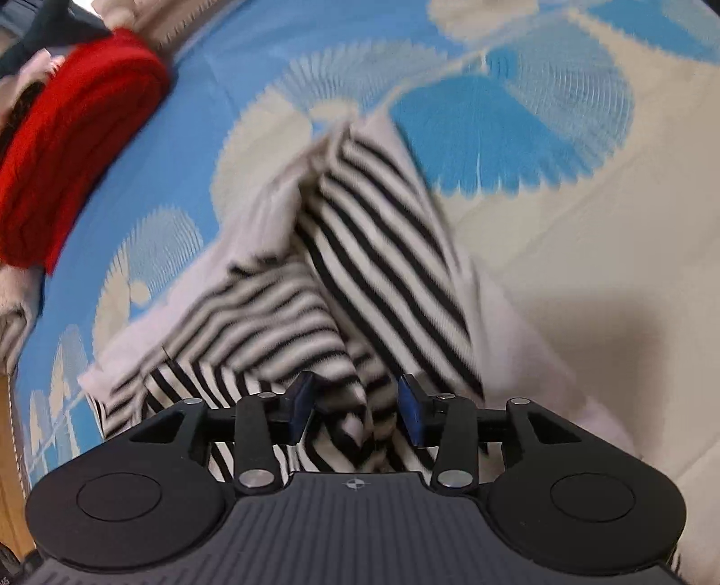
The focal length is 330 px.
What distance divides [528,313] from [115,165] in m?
0.72

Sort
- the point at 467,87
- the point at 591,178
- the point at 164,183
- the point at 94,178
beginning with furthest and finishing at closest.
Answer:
the point at 94,178 → the point at 164,183 → the point at 467,87 → the point at 591,178

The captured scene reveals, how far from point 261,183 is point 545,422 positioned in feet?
0.94

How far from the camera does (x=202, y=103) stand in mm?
394

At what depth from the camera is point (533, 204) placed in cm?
18.1

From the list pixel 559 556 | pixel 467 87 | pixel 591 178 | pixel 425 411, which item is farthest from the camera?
pixel 467 87

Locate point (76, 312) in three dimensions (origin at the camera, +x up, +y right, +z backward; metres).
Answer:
(-0.020, -0.498, -0.441)

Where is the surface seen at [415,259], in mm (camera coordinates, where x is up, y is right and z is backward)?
(25, 34, -197)

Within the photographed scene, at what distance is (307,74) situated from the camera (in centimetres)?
30.4

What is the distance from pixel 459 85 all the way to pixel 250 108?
23.9 cm

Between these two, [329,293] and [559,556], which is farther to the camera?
[329,293]

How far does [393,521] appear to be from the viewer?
47 millimetres

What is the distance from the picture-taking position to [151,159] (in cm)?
42.5

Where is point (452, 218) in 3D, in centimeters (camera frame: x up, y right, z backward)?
(5.3, 5.9, -20.3)

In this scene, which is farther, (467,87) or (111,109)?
(111,109)

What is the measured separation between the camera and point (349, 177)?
217 mm

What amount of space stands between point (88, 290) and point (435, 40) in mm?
600

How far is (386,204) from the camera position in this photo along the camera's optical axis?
0.672 ft

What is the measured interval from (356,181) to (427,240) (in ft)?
0.21

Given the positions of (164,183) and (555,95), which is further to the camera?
(164,183)

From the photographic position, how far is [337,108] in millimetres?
270

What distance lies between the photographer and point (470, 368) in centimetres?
17.6

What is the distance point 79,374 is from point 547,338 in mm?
602
